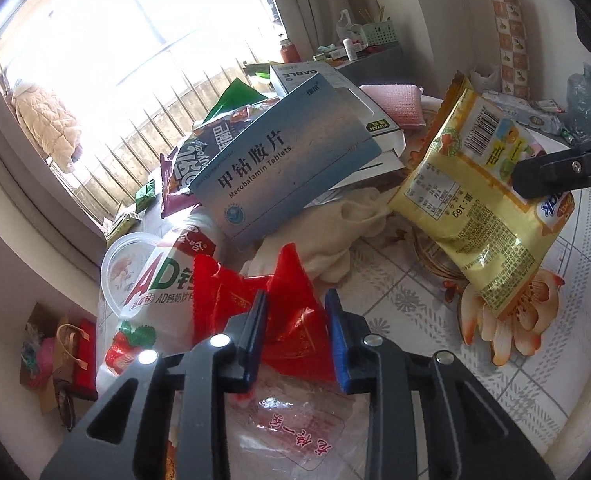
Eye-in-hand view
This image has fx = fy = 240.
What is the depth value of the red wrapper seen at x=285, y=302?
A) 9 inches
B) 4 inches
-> B
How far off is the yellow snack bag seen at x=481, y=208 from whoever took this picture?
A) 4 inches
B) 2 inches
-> A
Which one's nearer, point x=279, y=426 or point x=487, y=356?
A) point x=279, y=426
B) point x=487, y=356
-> B
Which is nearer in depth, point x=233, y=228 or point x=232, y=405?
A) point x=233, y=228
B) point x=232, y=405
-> B
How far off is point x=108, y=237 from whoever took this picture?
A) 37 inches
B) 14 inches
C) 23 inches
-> B
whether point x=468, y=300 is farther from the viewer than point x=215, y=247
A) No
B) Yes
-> A
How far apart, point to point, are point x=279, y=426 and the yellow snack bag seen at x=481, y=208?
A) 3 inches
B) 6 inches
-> B
